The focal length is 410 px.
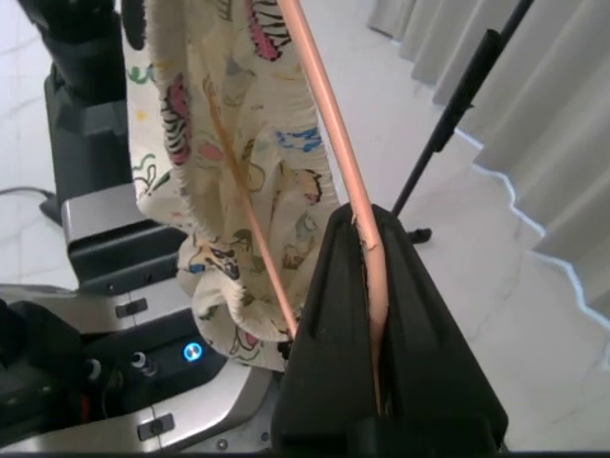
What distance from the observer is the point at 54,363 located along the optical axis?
267 mm

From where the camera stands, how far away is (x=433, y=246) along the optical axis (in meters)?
1.355

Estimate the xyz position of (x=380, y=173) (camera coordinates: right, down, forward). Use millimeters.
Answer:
(279, -204, 1492)

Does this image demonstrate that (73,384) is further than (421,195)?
No

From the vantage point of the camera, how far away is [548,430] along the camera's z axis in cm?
107.3

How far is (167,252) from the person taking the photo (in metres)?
0.419

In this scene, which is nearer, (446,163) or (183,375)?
(183,375)

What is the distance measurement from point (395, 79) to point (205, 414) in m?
1.762

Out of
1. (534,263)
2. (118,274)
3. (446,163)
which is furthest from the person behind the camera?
(446,163)

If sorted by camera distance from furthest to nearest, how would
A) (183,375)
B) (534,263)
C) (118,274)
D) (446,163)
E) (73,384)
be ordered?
(446,163), (534,263), (118,274), (183,375), (73,384)

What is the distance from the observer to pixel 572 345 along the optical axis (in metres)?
1.223

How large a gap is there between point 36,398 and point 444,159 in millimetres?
1549

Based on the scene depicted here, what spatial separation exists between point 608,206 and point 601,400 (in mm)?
570

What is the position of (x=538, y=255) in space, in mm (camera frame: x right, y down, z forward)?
(822, 91, 1393)

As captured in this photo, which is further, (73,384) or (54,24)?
(54,24)

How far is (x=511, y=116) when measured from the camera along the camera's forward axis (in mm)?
1417

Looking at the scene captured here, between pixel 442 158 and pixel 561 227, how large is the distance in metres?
0.499

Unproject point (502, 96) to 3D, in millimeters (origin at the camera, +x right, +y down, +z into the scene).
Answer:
(737, -496, 1481)

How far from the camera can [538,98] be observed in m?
1.328

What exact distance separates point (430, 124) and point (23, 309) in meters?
1.662

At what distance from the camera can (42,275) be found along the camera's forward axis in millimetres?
1088

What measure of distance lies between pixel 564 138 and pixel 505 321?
629mm

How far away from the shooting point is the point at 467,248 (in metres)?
1.371
